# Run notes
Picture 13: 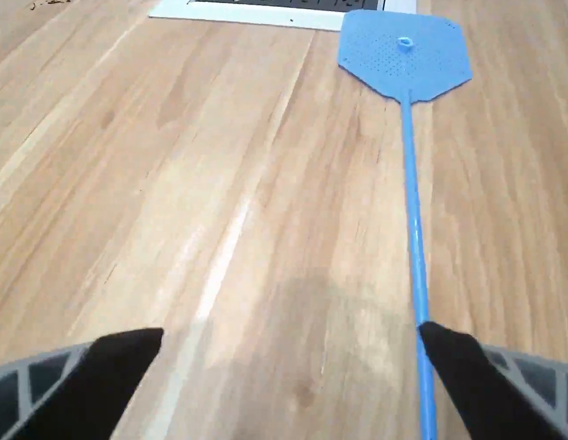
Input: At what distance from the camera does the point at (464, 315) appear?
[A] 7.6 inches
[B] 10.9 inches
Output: A
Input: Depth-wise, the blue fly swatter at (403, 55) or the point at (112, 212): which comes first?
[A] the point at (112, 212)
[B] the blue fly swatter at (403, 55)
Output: A
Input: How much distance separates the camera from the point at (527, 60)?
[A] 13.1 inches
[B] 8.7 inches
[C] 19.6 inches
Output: A
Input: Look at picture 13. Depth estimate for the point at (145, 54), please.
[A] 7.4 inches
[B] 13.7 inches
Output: B
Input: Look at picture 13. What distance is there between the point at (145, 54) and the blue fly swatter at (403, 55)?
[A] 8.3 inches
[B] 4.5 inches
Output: A
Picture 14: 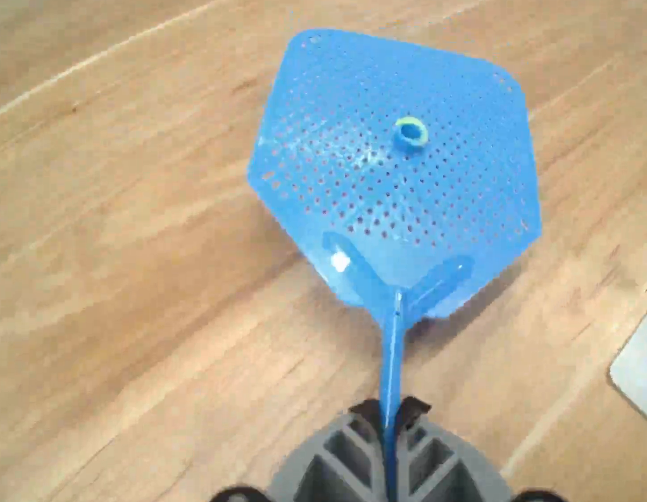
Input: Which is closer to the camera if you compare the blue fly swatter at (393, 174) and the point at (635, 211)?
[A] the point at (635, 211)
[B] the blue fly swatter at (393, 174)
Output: B
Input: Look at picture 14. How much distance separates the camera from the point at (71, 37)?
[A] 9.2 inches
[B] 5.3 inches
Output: A
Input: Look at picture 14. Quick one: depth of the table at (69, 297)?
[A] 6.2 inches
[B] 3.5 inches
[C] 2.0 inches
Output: A
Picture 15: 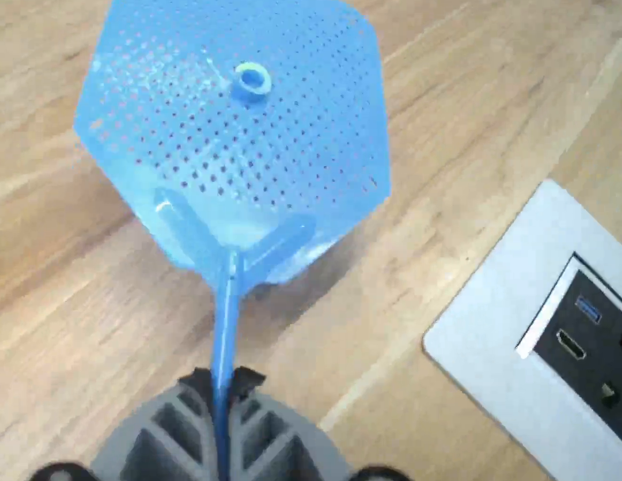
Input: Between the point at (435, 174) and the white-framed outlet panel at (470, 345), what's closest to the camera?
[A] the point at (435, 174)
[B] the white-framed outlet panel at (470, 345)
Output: B
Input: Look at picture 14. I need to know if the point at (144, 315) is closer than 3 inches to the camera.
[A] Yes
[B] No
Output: B
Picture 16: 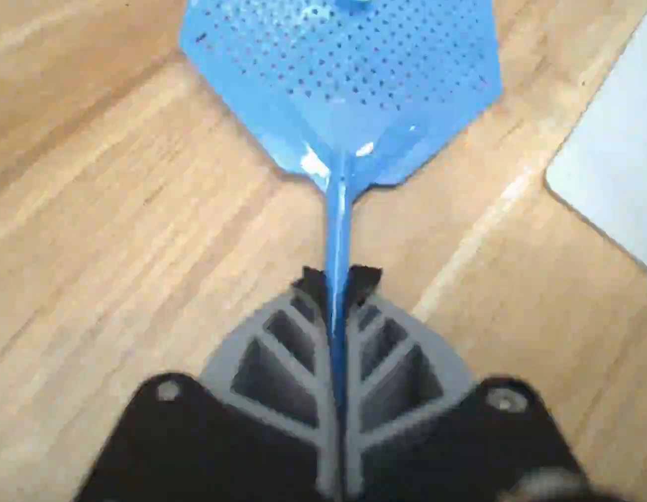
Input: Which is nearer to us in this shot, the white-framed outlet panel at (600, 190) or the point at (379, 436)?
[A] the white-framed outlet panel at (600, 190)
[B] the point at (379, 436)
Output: B
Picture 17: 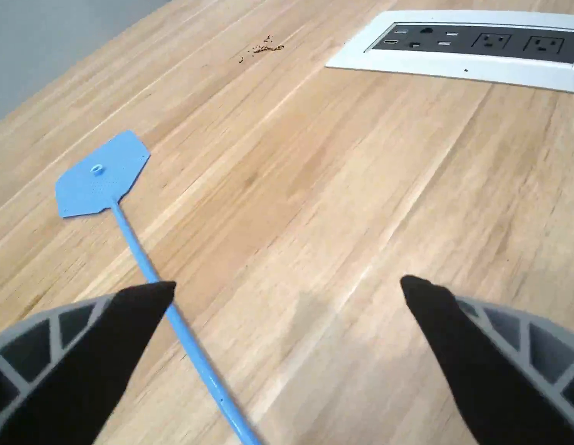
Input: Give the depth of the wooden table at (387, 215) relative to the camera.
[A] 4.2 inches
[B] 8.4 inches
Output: B
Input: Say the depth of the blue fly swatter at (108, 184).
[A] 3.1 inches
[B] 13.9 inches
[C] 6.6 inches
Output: B
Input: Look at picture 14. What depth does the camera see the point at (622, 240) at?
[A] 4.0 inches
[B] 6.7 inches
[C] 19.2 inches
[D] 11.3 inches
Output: B
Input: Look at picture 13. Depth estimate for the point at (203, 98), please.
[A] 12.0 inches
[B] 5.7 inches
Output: A
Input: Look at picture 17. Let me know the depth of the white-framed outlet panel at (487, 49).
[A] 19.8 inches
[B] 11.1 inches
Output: B
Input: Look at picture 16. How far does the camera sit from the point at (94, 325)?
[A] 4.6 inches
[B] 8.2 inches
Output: A
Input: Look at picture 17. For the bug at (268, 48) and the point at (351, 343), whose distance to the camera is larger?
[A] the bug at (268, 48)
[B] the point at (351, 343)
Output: A
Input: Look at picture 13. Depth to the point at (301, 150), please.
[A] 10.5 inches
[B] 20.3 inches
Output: A
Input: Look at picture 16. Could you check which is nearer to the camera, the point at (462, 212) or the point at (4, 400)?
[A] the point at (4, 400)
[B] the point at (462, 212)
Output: A
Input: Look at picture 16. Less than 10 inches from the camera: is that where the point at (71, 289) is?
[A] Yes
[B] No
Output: A
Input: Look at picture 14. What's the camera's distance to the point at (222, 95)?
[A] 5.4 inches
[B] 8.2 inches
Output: B
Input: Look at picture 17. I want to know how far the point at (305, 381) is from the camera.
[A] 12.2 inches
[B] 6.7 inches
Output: B
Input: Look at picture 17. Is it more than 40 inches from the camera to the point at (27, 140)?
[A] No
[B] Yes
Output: A
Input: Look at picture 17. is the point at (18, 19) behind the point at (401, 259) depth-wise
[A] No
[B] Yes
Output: B
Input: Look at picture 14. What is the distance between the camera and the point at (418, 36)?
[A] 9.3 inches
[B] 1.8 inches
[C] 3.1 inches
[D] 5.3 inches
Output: A
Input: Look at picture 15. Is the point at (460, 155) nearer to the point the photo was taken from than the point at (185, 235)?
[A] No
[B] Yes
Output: A
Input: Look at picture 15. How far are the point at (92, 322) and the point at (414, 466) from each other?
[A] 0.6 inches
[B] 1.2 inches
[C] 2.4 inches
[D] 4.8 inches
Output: D
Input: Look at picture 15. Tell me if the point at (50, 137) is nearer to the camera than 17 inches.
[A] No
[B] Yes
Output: B
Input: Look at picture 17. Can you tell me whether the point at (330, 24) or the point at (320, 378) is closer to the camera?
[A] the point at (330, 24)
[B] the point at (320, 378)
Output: B
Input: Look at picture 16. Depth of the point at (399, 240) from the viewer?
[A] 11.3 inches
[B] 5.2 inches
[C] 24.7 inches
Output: B
